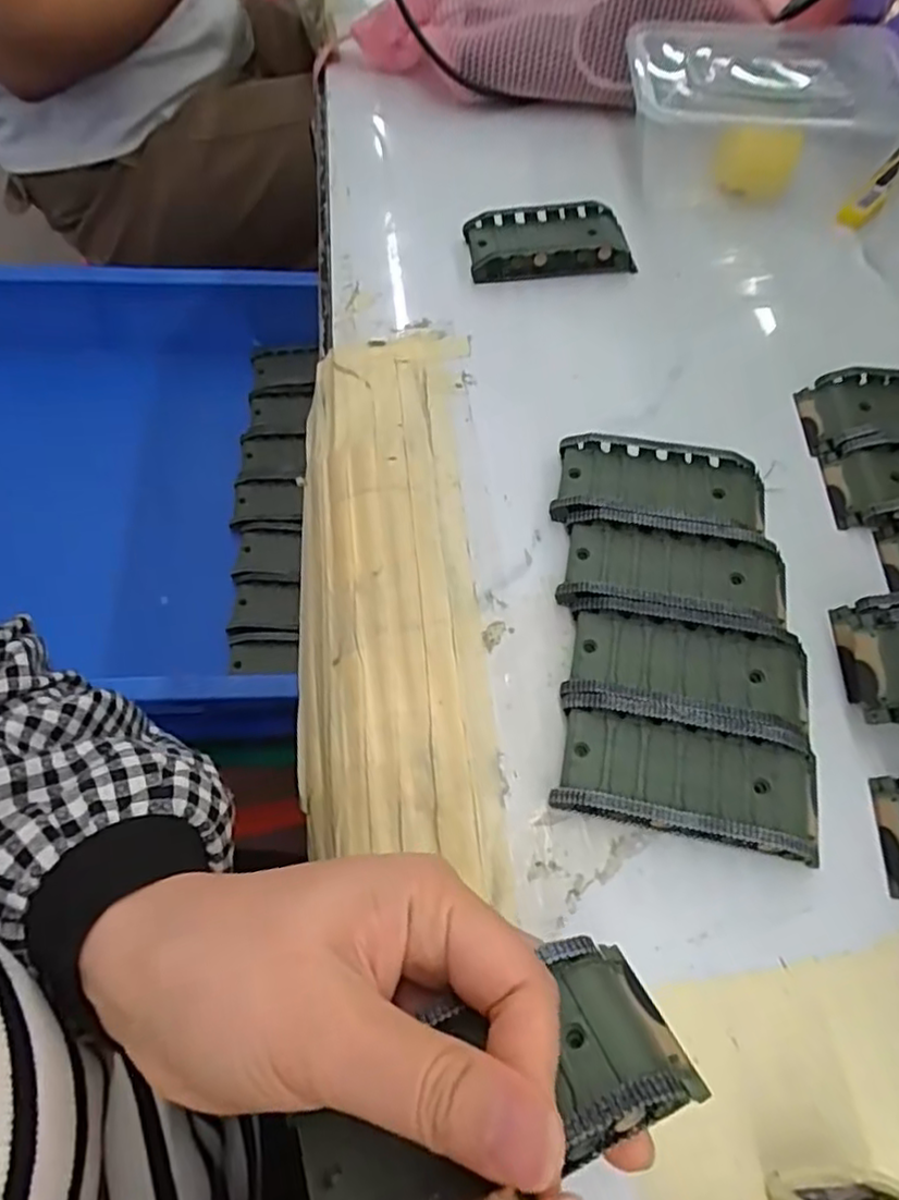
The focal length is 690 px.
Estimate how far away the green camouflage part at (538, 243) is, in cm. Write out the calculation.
Edges: (466, 246), (624, 235)
Physical span ~ 9.4 cm
Apparent span = sqrt((624 - 466)**2 + (246 - 235)**2) = 158 px
Depth = focal length * physical span / apparent span = 690 * 9.4 / 158 = 41.1 cm
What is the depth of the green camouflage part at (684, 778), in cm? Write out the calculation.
Edges: (564, 752), (817, 812)
Physical span ~ 9.7 cm
Apparent span = sqrt((817 - 564)**2 + (812 - 752)**2) = 260 px
Depth = focal length * physical span / apparent span = 690 * 9.7 / 260 = 25.7 cm
